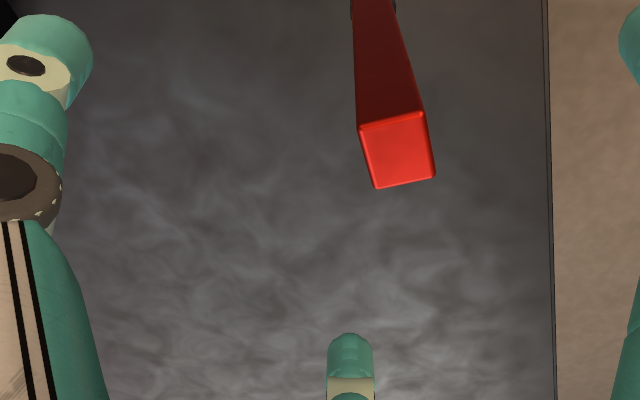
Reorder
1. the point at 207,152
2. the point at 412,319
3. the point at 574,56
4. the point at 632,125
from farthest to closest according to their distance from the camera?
the point at 632,125, the point at 574,56, the point at 412,319, the point at 207,152

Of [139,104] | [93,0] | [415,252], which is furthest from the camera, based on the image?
[415,252]

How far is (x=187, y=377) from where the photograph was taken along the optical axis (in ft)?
2.19

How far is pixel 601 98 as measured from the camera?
1.27 metres

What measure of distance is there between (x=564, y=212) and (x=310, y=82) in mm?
1403

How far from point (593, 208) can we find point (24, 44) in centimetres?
170.3

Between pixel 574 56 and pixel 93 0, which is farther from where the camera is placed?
pixel 574 56

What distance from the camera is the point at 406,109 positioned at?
129mm

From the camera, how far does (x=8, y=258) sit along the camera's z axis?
0.198ft

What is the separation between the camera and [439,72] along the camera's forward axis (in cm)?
37.5

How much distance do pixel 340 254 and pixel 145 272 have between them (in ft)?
0.76

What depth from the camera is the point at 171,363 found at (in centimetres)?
64.8

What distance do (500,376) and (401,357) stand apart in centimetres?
14.4

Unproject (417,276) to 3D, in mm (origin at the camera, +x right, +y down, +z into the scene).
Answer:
(111, 87, 520)

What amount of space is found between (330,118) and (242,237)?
172mm

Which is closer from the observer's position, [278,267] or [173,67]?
[173,67]

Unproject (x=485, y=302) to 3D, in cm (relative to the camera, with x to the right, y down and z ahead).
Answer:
(19.6, 12.1, 54.2)

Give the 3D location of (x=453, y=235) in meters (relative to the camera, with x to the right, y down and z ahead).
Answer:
(0.140, 0.037, 0.481)

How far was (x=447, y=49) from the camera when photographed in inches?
14.31

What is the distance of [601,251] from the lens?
5.290ft

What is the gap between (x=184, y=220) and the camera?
19.08 inches

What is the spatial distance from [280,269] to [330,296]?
0.07 meters

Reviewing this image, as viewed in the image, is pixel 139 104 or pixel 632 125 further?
pixel 632 125
